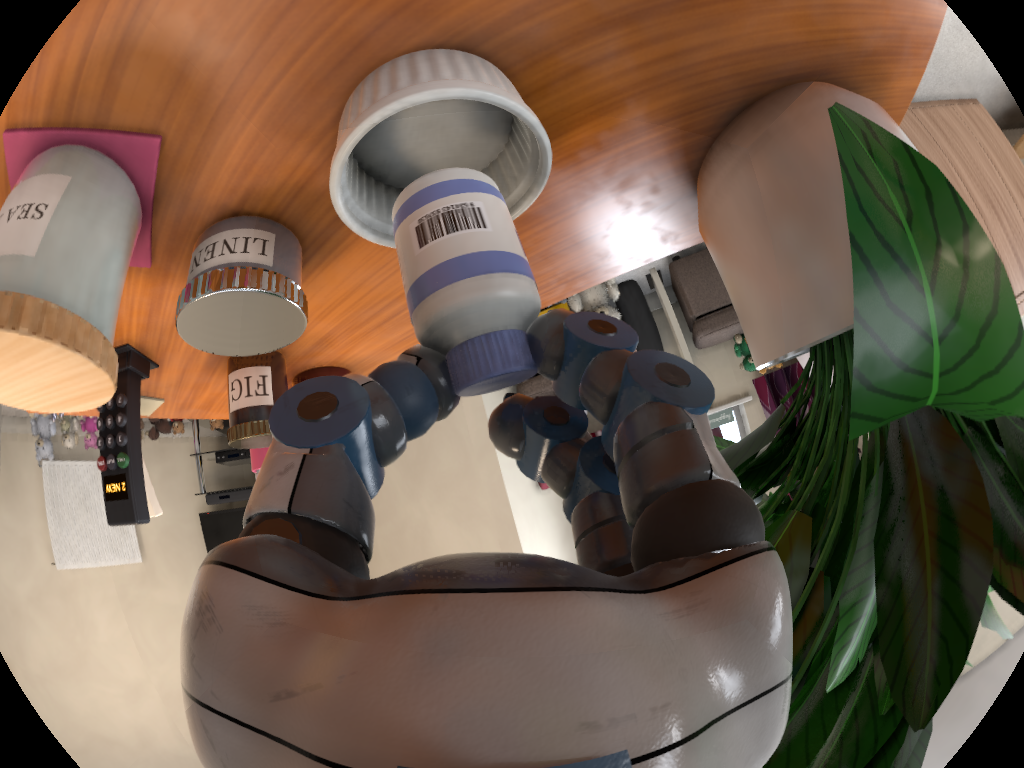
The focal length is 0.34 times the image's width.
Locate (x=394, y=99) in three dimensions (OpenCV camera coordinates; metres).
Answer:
(-0.036, -0.088, 0.078)

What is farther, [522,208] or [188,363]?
[188,363]

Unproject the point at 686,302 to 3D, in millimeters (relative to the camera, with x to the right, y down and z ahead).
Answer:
(711, -332, 1272)

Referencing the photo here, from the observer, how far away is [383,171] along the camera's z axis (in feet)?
0.467

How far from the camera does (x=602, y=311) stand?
1.191 meters

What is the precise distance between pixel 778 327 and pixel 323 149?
25.7cm

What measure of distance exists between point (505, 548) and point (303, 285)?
1284 mm

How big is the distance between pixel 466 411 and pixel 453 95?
1337 mm

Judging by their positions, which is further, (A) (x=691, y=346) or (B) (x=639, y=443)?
(A) (x=691, y=346)

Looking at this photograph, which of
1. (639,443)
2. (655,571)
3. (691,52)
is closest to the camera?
(655,571)

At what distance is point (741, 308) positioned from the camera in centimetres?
19.7

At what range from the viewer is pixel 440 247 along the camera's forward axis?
0.291 feet

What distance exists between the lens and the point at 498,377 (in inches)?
3.67

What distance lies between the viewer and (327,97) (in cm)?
9.6

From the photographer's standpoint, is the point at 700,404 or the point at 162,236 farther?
the point at 162,236

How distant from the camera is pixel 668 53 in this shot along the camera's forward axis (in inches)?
3.99

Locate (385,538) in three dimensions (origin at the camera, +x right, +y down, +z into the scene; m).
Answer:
(-0.657, 0.803, 1.607)

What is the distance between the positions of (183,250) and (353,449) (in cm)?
19.6

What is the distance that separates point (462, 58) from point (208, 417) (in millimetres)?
587

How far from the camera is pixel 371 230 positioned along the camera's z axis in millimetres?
137

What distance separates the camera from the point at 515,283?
9.1cm

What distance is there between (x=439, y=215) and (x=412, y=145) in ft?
0.264

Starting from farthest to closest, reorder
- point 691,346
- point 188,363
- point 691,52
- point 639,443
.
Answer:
point 691,346 > point 188,363 > point 691,52 > point 639,443
